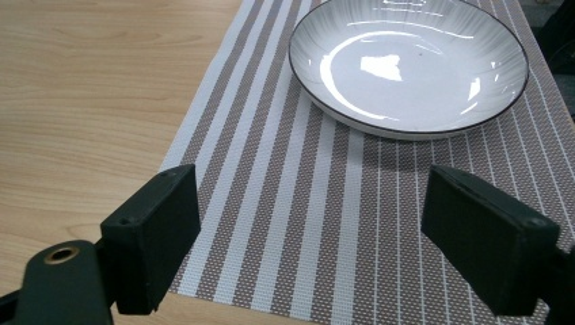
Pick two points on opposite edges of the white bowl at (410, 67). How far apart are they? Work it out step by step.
Physical size ≈ 17.2 cm
Opposite edges: (293, 69), (528, 69)
Apparent size = 528 - 293 = 235 px
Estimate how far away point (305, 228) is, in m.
0.191
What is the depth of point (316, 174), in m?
0.213
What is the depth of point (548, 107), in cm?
23.2
